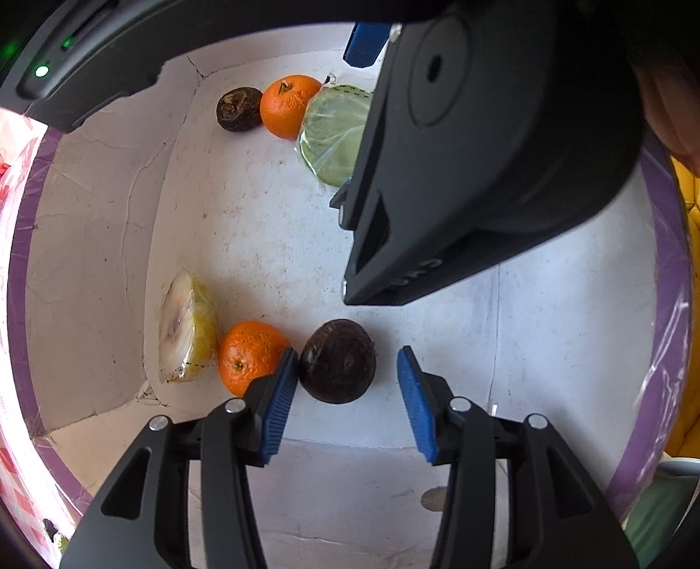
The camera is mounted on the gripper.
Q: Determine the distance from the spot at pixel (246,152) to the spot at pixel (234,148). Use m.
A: around 0.011 m
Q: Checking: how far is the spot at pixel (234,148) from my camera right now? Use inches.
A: around 5.6 in
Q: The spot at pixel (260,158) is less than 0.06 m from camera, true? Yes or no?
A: no
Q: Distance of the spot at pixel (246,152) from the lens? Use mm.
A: around 141 mm
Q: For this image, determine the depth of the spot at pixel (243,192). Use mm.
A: around 140 mm
